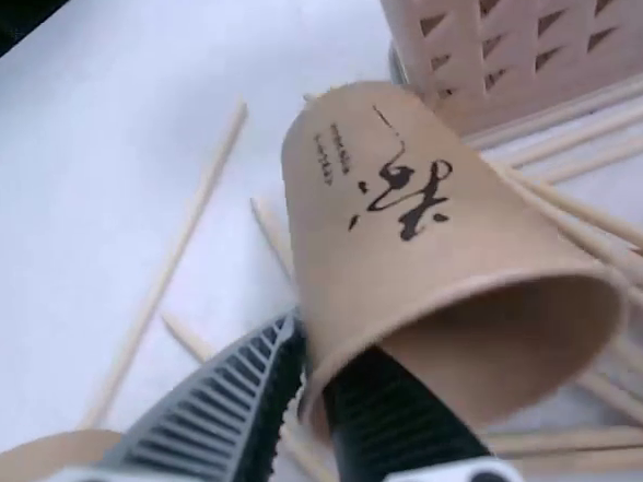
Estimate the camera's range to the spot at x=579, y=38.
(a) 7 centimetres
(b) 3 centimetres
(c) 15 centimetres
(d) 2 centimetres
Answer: (c) 15 centimetres
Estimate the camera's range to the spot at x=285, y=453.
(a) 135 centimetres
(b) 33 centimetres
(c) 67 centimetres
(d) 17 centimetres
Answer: (d) 17 centimetres
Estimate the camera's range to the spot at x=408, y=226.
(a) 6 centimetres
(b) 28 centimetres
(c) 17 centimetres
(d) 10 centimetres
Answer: (d) 10 centimetres
